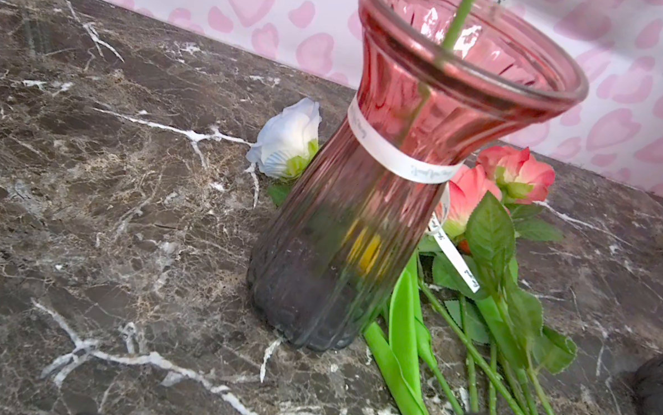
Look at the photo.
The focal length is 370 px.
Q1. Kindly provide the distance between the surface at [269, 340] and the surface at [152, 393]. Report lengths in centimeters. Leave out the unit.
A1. 8.6

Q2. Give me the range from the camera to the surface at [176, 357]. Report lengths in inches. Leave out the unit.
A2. 9.3

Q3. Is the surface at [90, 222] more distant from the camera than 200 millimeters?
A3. yes

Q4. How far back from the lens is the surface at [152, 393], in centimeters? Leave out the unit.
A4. 21.8

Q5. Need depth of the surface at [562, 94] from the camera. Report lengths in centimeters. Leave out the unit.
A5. 14.6

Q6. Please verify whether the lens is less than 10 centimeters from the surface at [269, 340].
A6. no

